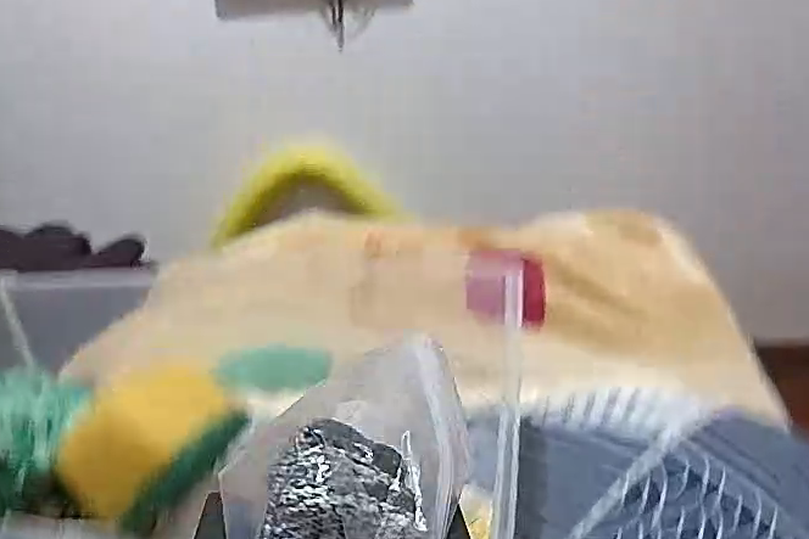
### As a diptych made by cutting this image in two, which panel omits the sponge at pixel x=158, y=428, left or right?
right

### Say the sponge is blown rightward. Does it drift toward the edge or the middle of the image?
the middle

